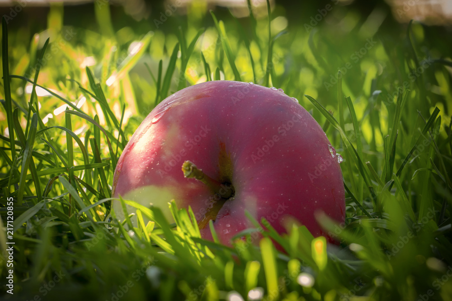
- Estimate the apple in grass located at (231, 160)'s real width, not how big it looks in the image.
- Maybe 2.9 inches.
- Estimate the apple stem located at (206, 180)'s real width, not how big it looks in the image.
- Maybe 0.1 inches.
